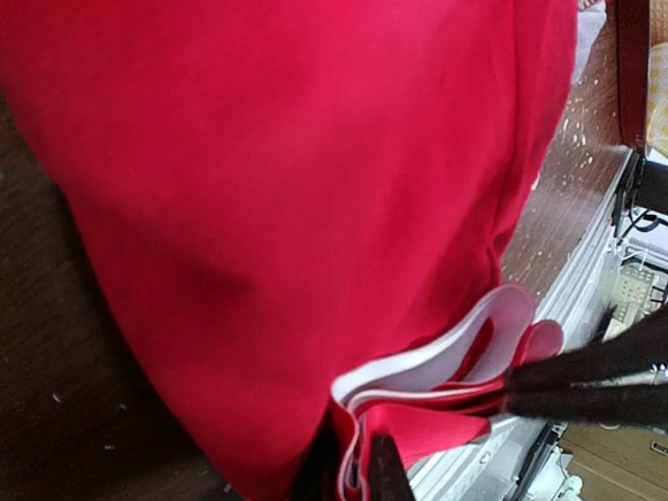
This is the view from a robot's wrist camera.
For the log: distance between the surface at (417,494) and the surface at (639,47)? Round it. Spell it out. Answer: Thirteen inches.
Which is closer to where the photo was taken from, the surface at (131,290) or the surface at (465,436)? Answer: The surface at (131,290).
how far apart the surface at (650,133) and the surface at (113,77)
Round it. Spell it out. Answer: Fifteen inches.
